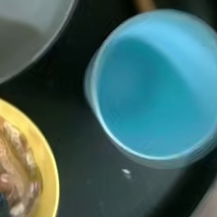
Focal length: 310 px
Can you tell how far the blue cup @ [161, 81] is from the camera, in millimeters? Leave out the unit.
213
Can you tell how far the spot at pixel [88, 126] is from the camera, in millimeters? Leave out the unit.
239
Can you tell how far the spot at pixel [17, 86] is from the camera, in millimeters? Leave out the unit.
223
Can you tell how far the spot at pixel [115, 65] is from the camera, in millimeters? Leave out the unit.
230
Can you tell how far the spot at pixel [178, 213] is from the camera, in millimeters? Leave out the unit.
255
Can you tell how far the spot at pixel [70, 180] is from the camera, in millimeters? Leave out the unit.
239
